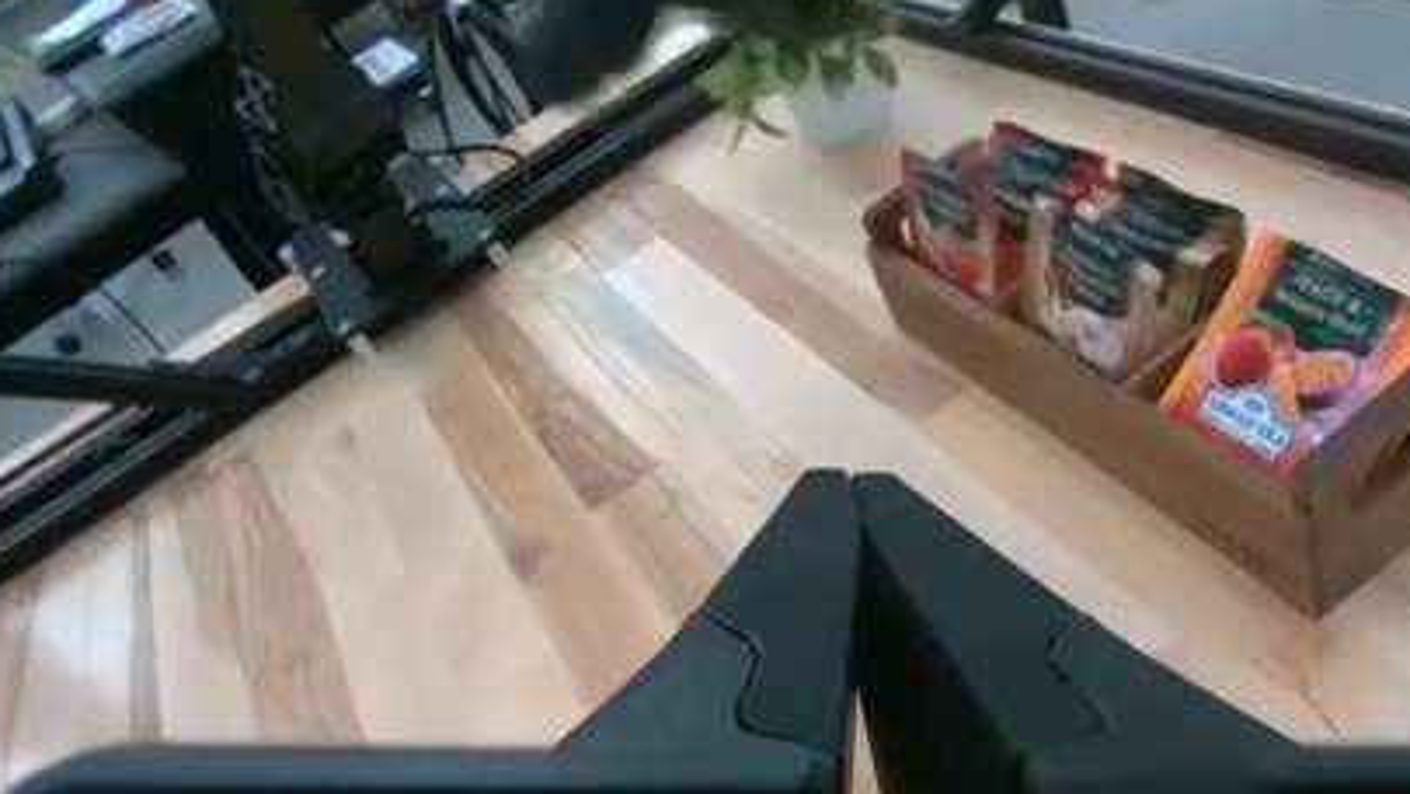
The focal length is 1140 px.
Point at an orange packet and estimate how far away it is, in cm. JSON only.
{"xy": [1314, 339], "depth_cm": 35.6}
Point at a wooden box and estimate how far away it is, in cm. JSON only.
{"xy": [1314, 531], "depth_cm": 33.5}
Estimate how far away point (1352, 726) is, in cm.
32.4
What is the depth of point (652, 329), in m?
0.630
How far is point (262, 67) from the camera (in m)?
0.632
